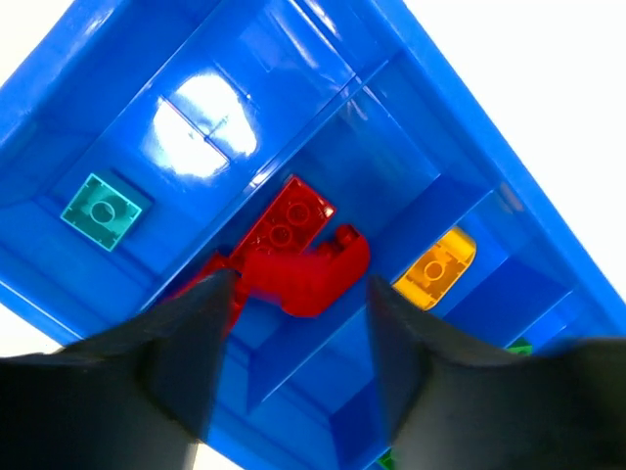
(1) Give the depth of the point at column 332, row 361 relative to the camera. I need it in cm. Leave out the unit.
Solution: 27.6
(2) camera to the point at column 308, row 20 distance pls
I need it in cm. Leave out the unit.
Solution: 21.2
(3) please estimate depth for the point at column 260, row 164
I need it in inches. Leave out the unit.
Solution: 9.1
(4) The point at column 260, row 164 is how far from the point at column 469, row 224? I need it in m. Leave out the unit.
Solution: 0.143
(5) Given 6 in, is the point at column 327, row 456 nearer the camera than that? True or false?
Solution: false
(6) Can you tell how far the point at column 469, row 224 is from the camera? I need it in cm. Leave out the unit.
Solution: 25.6
